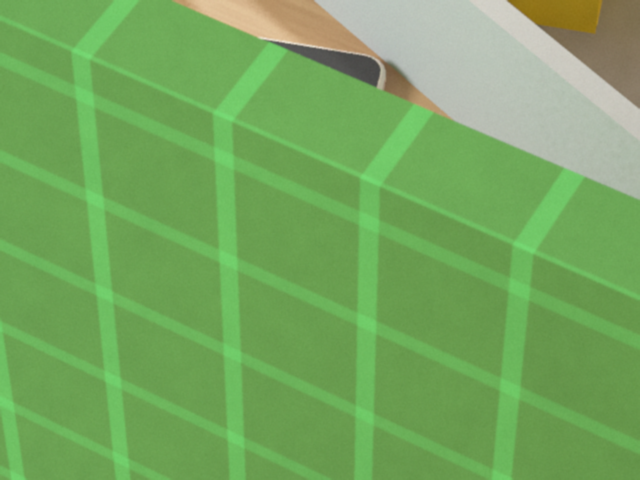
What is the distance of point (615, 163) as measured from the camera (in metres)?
1.055

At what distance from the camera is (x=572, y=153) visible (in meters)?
1.077

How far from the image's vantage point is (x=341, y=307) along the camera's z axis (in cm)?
52.2

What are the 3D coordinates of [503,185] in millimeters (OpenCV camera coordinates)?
(32, -10, 488)

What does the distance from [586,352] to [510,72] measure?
597 millimetres

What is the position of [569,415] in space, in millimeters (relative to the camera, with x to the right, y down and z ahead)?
(46, 32, 508)

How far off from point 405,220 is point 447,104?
64.7cm

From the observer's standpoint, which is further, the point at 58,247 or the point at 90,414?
the point at 90,414

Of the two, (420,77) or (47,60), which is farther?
(420,77)

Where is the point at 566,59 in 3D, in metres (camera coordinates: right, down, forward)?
(0.094, -0.069, 1.058)

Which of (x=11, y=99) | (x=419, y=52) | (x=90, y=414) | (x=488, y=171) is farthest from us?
(x=419, y=52)

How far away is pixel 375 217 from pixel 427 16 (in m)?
0.621

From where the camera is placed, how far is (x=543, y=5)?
1.156 m

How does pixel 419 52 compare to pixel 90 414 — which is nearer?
pixel 90 414

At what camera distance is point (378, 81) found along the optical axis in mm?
1141

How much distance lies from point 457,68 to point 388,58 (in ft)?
0.164

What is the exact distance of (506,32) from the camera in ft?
3.503

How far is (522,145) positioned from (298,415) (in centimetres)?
55.7

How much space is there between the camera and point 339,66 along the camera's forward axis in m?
1.146

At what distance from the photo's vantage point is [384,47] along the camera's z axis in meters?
1.153

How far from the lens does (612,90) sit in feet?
3.440

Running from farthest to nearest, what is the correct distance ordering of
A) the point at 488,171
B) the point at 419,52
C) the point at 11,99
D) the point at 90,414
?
1. the point at 419,52
2. the point at 90,414
3. the point at 11,99
4. the point at 488,171
